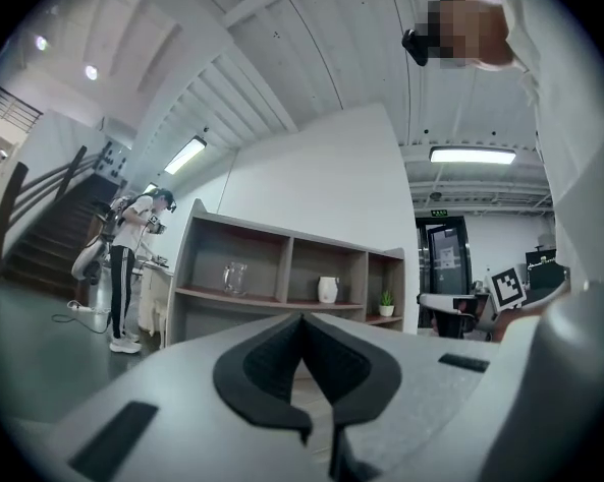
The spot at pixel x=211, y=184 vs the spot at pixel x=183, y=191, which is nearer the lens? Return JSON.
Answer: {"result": "spot at pixel x=211, y=184"}
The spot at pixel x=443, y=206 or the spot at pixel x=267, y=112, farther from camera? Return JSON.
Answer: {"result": "spot at pixel x=443, y=206"}
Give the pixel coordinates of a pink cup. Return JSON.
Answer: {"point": null}
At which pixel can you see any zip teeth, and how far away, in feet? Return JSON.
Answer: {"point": null, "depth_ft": null}
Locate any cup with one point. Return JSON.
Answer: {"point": [327, 289]}
